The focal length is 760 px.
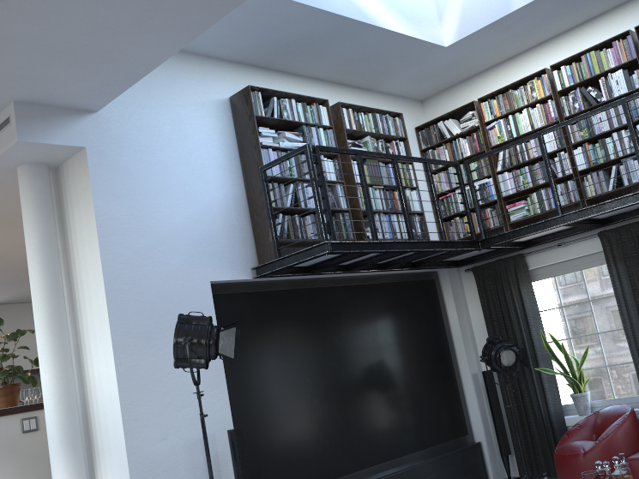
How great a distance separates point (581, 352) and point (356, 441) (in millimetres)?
2654

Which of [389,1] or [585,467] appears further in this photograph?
[389,1]

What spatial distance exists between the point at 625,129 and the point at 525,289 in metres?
1.95

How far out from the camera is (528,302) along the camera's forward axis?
817 cm

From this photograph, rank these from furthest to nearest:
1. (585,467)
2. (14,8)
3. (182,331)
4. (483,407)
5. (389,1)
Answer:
(483,407) > (389,1) > (585,467) > (182,331) > (14,8)

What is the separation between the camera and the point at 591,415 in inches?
298

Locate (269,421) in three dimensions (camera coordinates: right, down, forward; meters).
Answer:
(-0.43, 1.56, 6.55)

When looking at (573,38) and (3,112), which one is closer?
(3,112)

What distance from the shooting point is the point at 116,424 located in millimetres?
5527

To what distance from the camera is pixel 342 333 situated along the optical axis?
7448 millimetres

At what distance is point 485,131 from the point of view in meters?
8.35

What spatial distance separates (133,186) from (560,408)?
4.95m

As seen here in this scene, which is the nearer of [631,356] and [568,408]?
[631,356]

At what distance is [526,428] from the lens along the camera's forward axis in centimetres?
819

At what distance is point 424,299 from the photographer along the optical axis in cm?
851

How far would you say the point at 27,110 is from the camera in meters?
5.58

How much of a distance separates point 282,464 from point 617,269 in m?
3.77

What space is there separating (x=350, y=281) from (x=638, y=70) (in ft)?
11.3

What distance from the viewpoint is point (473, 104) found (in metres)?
8.53

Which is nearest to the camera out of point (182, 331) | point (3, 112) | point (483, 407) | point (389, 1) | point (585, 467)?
point (182, 331)

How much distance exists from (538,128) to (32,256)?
16.7ft

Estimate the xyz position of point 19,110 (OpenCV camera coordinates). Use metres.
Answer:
(-2.19, -0.94, 5.53)

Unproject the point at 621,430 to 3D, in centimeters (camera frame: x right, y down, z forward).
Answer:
(271, 171, 683)
